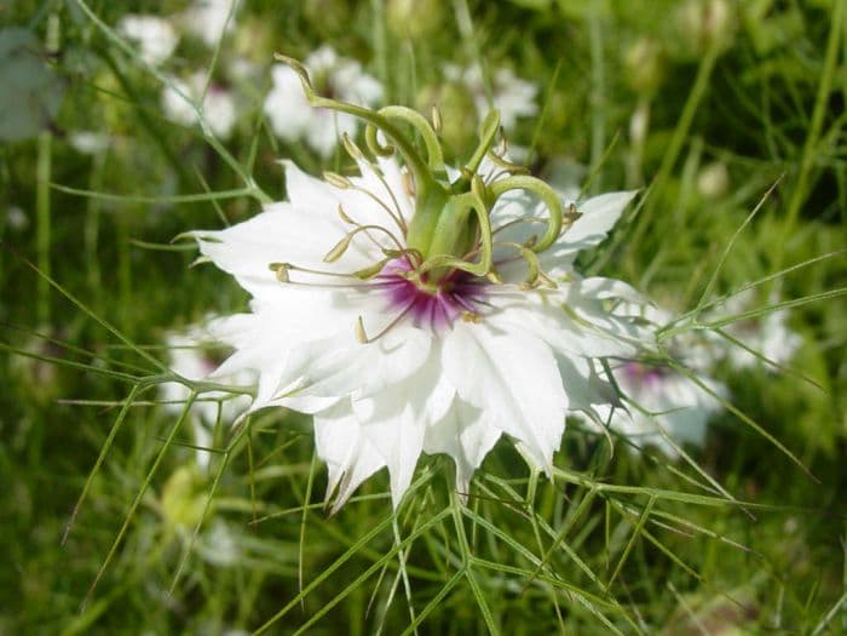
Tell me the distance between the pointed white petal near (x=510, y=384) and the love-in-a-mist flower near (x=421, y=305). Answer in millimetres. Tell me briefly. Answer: Straight line: 14 mm.
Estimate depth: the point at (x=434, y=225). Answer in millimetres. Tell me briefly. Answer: 140 mm, roughly.
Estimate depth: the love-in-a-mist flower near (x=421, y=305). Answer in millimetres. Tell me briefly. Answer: Maybe 144 mm.
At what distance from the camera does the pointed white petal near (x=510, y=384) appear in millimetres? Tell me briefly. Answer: Somewhere near 135 mm.
